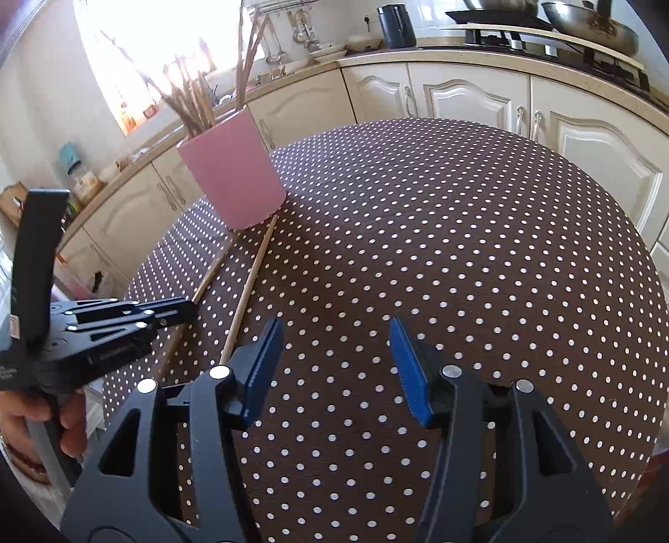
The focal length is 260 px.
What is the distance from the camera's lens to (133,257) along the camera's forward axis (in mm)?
871

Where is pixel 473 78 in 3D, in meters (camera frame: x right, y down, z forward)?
(0.352, -0.457, 0.467)

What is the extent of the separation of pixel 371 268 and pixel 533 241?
122 millimetres

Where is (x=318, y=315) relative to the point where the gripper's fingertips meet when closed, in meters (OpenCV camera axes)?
(-0.012, 0.000, 0.032)

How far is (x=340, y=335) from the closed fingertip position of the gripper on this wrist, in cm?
2.0

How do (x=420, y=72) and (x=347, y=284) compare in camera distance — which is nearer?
(x=347, y=284)

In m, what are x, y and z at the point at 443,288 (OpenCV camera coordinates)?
(0.066, 0.019, 0.147)

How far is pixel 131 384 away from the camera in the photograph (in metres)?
0.156

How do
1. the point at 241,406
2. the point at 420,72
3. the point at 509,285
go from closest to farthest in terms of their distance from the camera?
1. the point at 241,406
2. the point at 509,285
3. the point at 420,72

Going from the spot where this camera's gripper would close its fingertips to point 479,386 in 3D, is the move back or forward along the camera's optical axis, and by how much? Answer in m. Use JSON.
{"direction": "back", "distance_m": 0.065}

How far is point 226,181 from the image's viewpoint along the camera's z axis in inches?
8.53

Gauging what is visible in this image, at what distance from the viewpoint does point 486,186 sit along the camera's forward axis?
0.197 metres

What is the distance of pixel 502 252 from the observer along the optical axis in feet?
0.487

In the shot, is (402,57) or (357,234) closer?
(357,234)

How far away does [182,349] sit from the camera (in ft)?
0.561

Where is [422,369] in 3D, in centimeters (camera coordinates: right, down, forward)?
(2.9, 3.7, 7.6)

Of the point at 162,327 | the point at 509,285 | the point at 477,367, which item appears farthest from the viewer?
the point at 162,327

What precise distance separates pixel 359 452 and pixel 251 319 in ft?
0.378

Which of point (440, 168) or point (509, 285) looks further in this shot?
point (440, 168)

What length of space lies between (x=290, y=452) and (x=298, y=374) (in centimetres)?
4.8

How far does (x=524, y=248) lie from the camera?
0.144 m

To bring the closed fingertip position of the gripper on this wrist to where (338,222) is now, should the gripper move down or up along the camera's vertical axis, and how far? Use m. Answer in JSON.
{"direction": "up", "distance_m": 0.066}

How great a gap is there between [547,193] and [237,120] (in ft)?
0.947

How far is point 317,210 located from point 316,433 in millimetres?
187

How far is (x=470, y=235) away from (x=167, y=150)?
100.7cm

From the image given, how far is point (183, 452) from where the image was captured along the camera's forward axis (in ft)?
0.359

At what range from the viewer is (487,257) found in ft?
0.493
